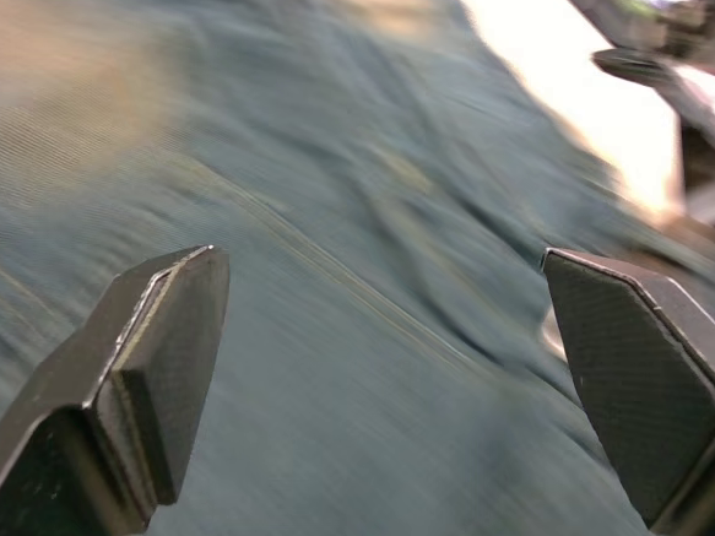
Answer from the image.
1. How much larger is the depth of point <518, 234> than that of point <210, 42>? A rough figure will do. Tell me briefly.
The extra depth of point <518, 234> over point <210, 42> is 0.05 m.
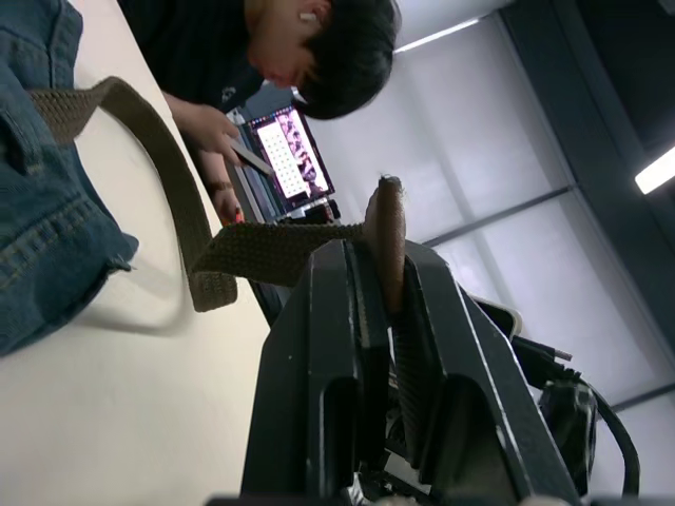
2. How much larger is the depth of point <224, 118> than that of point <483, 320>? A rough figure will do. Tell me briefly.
The extra depth of point <224, 118> over point <483, 320> is 0.80 m.
